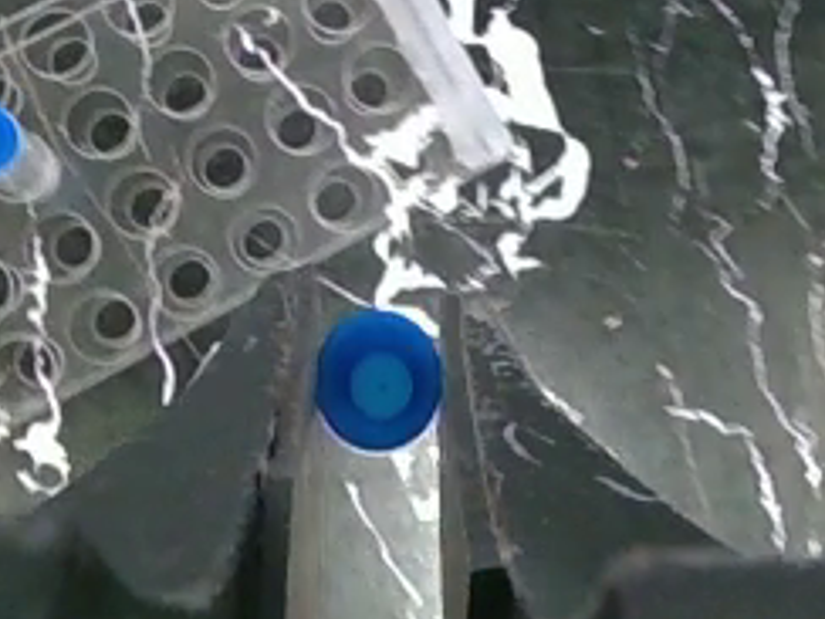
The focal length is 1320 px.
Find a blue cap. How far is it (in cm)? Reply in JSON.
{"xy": [380, 370], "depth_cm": 12.9}
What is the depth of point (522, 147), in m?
0.321
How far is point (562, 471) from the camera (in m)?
0.093
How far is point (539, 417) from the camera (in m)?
0.104
